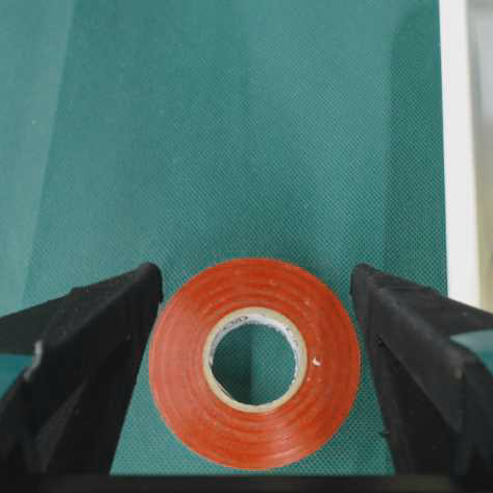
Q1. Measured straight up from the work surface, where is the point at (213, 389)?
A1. roughly 0.7 inches

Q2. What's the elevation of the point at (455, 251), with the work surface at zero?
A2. roughly 1.5 inches

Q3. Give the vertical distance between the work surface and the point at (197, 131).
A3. roughly 0.0 inches

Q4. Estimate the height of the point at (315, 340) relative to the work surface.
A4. roughly 0.7 inches

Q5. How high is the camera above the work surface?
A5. roughly 10.0 inches

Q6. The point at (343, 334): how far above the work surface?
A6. roughly 0.7 inches

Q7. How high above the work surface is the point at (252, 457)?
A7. roughly 0.7 inches

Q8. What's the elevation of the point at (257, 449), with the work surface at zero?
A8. roughly 0.7 inches

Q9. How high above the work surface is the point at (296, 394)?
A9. roughly 0.7 inches

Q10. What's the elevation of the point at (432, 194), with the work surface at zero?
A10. roughly 0.0 inches

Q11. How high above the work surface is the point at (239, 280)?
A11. roughly 0.7 inches

